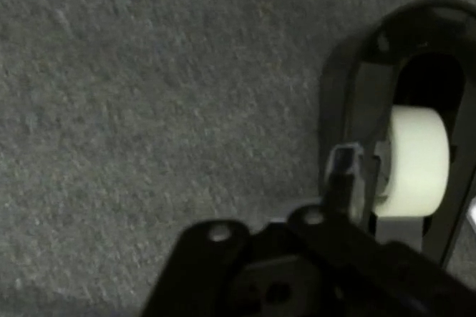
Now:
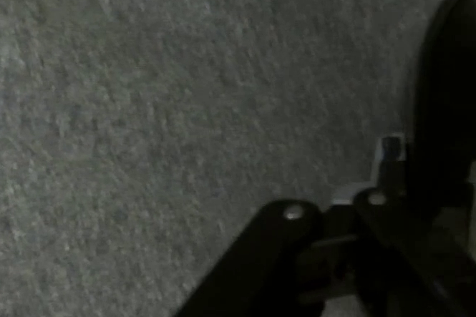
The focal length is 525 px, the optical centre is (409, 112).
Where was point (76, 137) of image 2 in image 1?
[44, 133]
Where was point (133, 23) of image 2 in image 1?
[86, 38]
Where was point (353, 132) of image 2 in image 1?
[273, 118]
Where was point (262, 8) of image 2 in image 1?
[195, 24]
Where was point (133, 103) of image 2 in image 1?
[89, 103]
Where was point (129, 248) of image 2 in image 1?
[92, 219]
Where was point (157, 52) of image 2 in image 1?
[108, 61]
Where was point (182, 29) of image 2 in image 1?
[129, 42]
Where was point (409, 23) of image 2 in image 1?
[314, 33]
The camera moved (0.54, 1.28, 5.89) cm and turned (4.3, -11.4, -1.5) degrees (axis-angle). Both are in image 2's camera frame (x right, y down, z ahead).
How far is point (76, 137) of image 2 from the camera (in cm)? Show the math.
In image 1: (44, 133)
Lens distortion: small
Corrected for the turn = (44, 133) rotated by (-4.3, 11.4, 1.5) degrees = (180, 161)
Shift in x = 180 - 76 = 104 px
Pixels from centre = 180 - 409 = -229 px
Depth = (focal length × move right - pixels from centre × move ahead) / shift = (525 × 0.54 - (-229) × 5.89) / 104 = (283.5 - (-1348.81)) / 104 = 1632.31 / 104 = 15.7 cm
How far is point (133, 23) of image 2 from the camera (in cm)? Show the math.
In image 1: (86, 38)
Lens distortion: small
Corrected for the turn = (86, 38) rotated by (-4.3, 11.4, 1.5) degrees = (219, 77)
Shift in x = 219 - 133 = 86 px
Pixels from centre = 219 - 409 = -190 px
Depth = (focal length × move right - pixels from centre × move ahead) / shift = (525 × 0.54 - (-190) × 5.89) / 86 = (283.5 - (-1119.1)) / 86 = 1402.6 / 86 = 16.3 cm
